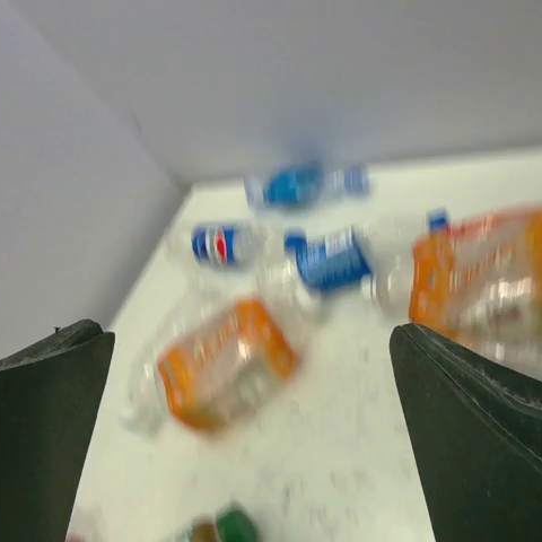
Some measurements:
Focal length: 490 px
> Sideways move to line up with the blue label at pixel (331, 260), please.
Estimate: 3 inches right.
